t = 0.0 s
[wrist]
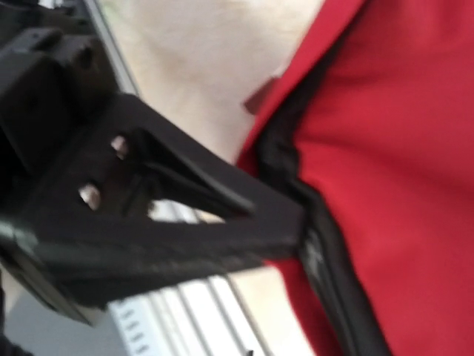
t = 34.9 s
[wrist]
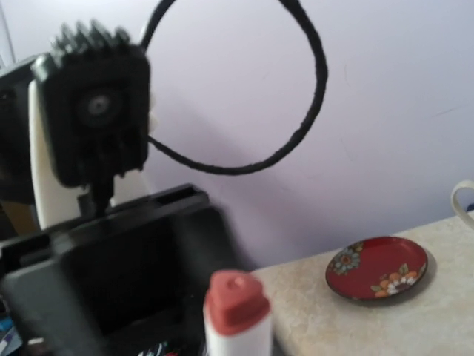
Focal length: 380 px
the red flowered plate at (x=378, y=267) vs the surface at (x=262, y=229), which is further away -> surface at (x=262, y=229)
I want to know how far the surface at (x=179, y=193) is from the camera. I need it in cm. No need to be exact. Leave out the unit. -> 18
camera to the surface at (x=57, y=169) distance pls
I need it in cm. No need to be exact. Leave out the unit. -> 12
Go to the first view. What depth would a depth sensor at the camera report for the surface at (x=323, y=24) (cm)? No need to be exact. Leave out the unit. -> 16
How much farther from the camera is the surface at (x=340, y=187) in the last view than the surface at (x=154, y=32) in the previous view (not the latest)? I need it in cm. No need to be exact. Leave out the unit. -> 35
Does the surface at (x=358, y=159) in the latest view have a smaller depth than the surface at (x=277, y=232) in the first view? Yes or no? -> No.
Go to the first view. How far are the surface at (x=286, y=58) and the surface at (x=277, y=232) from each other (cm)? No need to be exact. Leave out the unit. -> 17
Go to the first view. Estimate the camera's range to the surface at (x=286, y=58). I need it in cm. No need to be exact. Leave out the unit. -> 24
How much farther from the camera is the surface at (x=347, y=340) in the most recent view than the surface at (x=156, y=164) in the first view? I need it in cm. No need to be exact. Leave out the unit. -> 33
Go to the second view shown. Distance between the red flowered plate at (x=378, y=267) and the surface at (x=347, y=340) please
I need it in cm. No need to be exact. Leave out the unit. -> 15
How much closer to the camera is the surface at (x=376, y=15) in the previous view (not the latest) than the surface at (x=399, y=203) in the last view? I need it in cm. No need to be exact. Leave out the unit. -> 51
